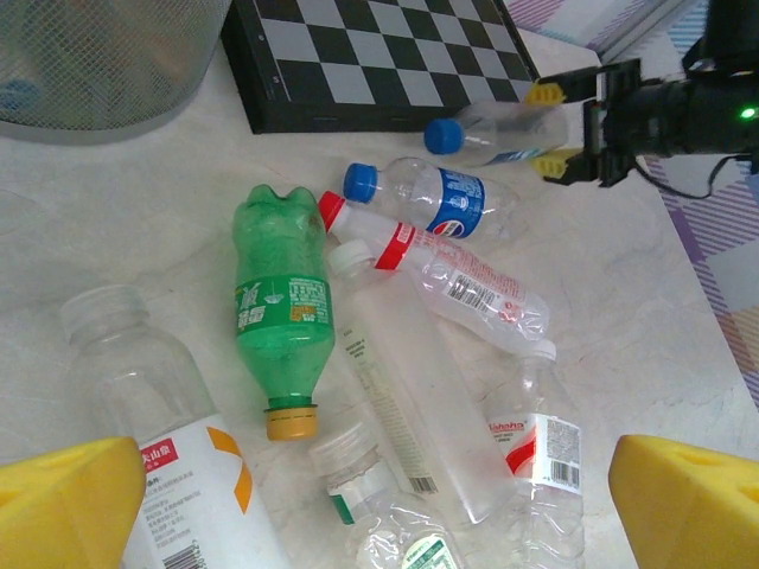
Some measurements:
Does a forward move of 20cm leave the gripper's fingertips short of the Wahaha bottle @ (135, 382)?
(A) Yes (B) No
(B)
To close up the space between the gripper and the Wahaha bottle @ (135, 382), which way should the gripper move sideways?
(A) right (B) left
(B)
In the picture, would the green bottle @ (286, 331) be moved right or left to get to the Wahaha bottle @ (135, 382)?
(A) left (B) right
(A)
